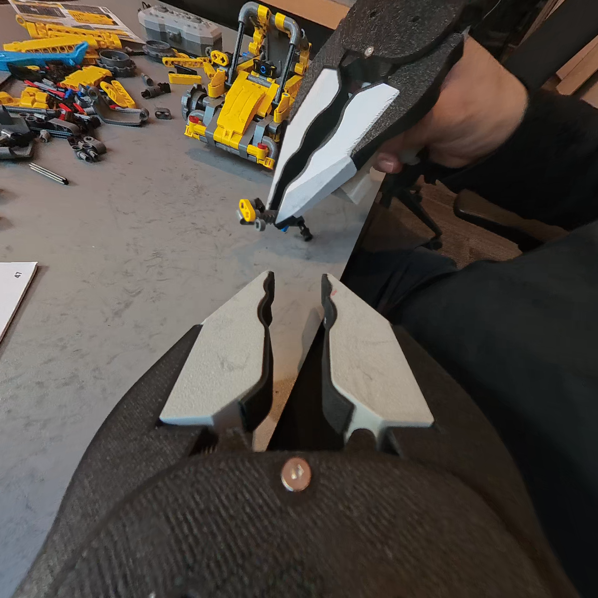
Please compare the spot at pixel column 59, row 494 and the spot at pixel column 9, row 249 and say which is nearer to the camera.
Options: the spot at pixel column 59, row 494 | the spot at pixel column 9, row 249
the spot at pixel column 59, row 494
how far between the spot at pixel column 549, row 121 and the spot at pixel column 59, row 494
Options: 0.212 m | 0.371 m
0.371 m
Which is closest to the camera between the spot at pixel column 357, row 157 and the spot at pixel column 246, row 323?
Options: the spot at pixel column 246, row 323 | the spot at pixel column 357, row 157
the spot at pixel column 246, row 323
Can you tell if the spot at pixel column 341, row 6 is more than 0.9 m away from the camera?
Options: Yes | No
No
